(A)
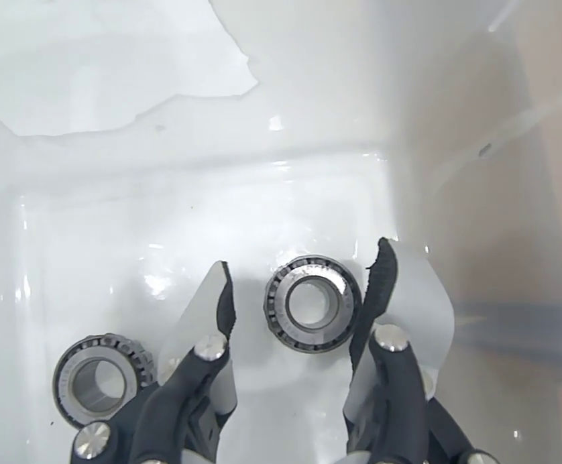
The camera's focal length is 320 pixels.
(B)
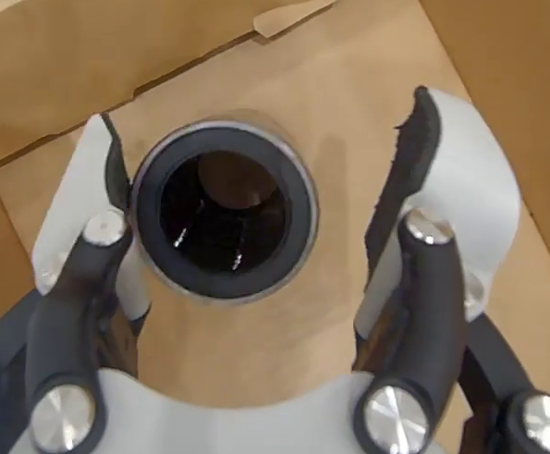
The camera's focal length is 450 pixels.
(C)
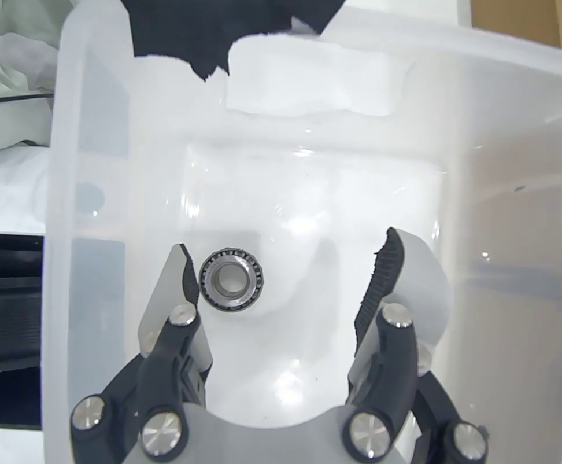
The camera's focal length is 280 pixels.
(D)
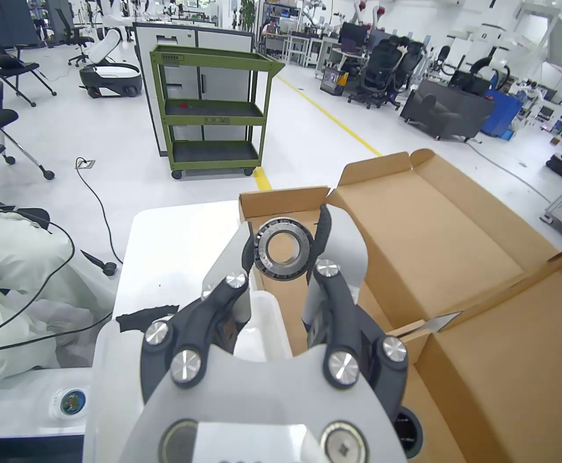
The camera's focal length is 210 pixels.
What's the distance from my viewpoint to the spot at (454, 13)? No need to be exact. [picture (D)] About 3.54 metres
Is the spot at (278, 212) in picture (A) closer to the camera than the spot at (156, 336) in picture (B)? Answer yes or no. Yes
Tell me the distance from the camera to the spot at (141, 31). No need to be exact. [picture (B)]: About 0.14 metres
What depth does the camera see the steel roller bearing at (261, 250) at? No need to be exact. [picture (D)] About 0.12 metres
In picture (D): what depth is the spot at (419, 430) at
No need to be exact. About 0.19 metres
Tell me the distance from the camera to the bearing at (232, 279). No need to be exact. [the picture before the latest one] About 0.17 metres
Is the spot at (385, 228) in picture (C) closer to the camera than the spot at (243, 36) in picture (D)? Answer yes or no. Yes
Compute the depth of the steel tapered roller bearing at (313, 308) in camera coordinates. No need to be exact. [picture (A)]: About 0.13 metres
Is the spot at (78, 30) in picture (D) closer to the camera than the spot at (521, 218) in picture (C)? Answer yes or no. No
